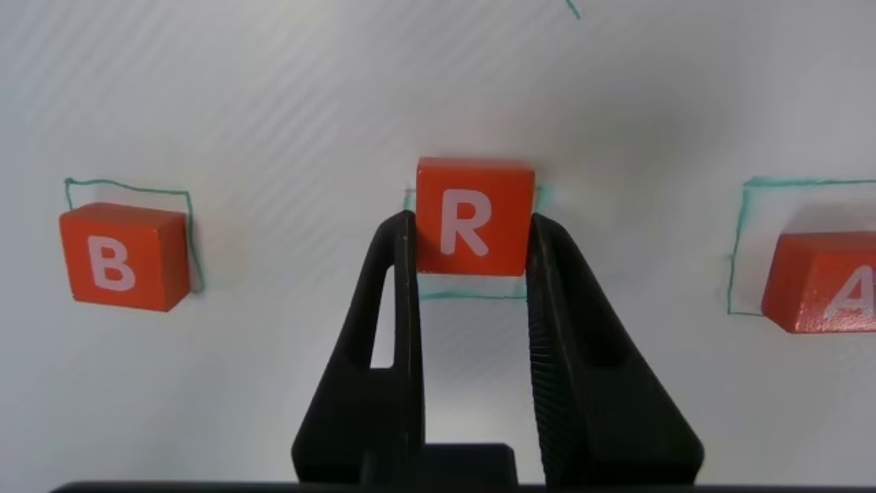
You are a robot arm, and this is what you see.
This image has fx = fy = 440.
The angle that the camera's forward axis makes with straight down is 21°.
